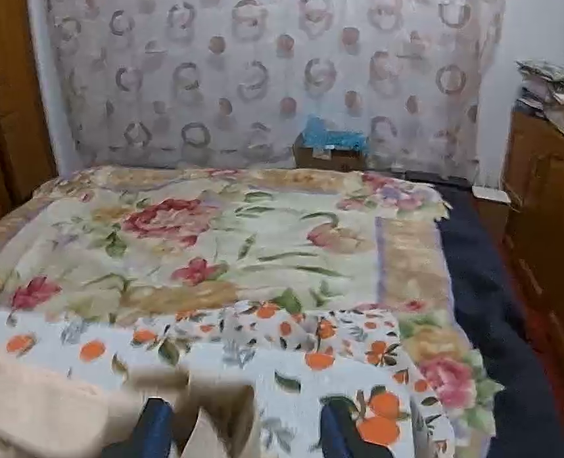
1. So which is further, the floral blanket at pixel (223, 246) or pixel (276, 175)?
Pixel (276, 175)
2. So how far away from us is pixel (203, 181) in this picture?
129 centimeters
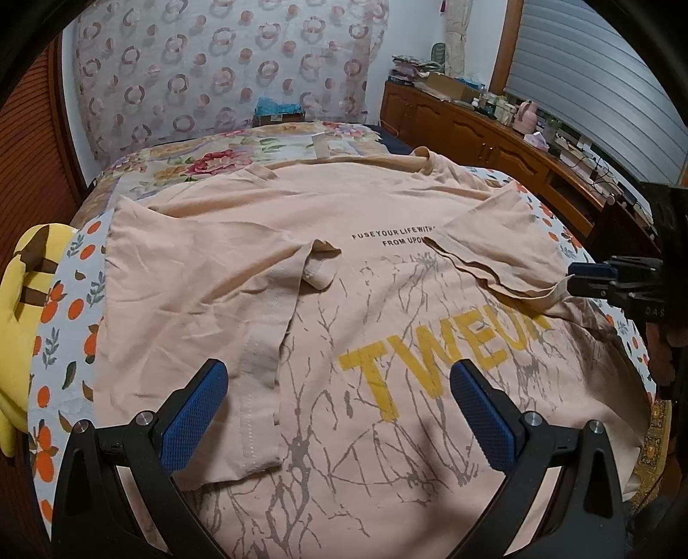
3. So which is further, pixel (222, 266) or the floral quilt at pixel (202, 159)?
The floral quilt at pixel (202, 159)
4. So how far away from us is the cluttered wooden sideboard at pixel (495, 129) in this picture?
103 centimeters
